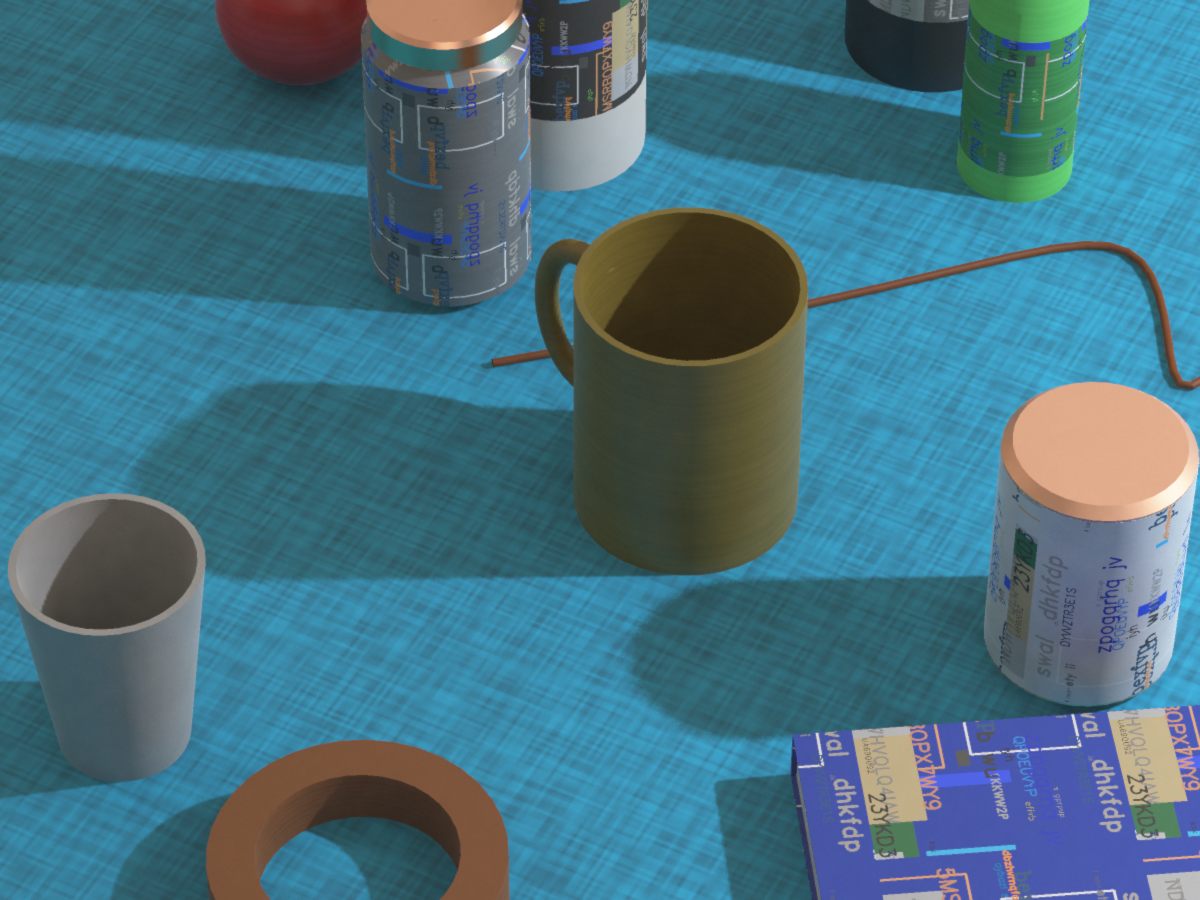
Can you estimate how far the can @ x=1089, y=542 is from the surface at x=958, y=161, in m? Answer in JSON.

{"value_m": 0.3}

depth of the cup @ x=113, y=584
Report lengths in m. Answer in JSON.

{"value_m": 1.7}

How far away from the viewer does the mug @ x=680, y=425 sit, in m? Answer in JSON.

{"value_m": 1.7}

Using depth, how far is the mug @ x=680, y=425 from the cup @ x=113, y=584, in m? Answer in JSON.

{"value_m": 0.2}

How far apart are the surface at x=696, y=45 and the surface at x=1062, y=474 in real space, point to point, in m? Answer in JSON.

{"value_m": 0.4}

